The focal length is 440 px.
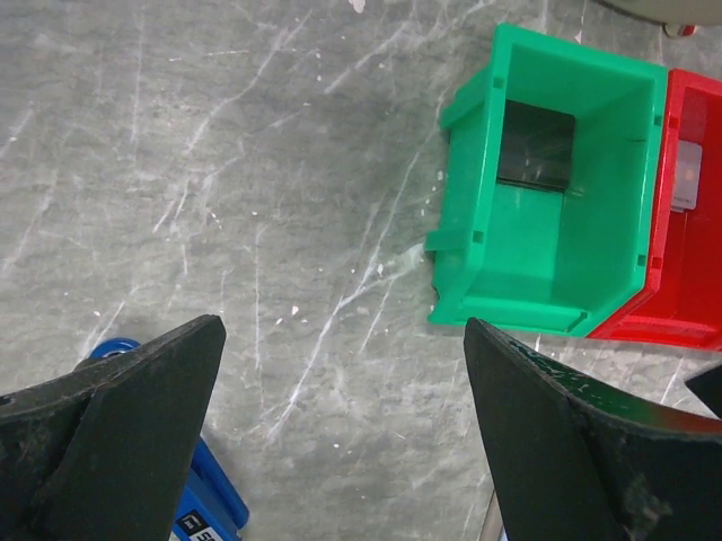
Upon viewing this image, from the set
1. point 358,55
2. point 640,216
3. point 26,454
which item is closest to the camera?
point 26,454

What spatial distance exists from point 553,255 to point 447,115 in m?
0.138

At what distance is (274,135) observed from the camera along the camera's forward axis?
30.2 cm

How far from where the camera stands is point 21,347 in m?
0.273

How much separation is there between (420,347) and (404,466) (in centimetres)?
8.9

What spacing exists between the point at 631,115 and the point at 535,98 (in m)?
0.064

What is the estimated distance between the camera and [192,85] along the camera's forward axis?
29.1 cm

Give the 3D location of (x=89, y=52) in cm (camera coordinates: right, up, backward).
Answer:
(-17.2, 14.1, -27.8)

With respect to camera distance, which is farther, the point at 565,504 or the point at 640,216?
the point at 640,216

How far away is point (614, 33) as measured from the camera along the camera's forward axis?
0.356 m

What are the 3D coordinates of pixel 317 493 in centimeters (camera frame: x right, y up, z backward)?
(-3.0, -15.7, -31.4)

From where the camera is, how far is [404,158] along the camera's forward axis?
1.055 feet

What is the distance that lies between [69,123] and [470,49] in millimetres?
283

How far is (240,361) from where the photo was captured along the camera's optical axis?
301mm

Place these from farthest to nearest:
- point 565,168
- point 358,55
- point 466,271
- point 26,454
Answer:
point 565,168, point 358,55, point 466,271, point 26,454

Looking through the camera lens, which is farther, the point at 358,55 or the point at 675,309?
the point at 675,309

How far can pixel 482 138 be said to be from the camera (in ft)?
0.834

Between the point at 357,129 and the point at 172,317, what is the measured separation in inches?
7.14

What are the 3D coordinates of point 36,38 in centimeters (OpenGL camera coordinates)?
(-20.1, 14.6, -27.2)

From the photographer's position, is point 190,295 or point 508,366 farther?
point 190,295

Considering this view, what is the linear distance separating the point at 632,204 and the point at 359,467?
0.259m

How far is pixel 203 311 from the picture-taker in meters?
0.295

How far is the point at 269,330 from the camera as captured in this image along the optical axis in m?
0.304
